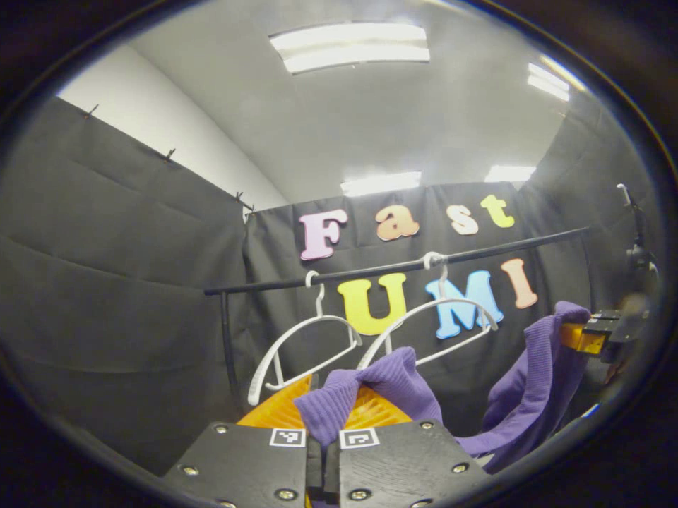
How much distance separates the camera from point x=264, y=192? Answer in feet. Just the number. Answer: 7.9
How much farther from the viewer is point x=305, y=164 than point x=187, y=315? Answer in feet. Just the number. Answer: 5.9
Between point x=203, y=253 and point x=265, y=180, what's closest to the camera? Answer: point x=203, y=253
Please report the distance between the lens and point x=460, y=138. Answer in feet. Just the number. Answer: 7.1
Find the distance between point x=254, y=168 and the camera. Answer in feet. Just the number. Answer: 7.5
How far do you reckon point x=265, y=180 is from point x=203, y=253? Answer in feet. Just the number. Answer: 6.2
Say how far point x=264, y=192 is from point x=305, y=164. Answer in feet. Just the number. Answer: 2.1
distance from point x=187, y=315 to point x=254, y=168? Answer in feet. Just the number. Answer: 6.9
